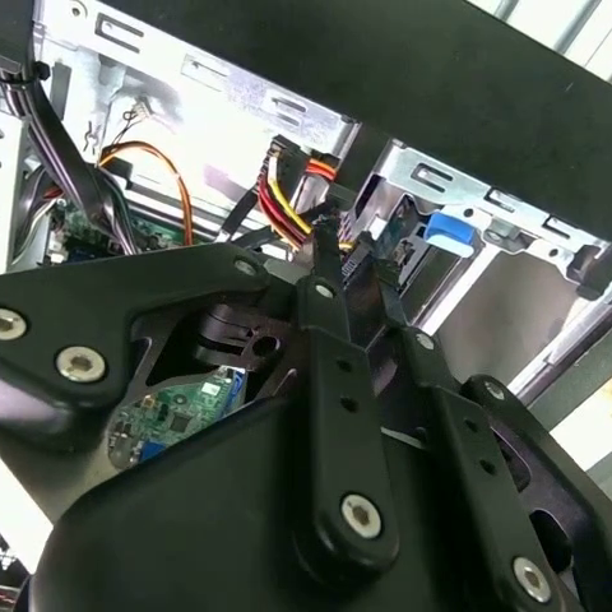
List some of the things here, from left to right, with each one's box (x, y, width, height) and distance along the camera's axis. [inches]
1. green circuit board: [62, 208, 122, 53]; 13.2 in
2. orange wire: [98, 140, 96, 106]; 11.2 in
3. green circuit board: [108, 368, 132, 101]; 17.8 in
4. blue plastic latch: [139, 441, 28, 21]; 18.1 in
5. blue plastic latch: [425, 213, 49, 45]; 6.6 in

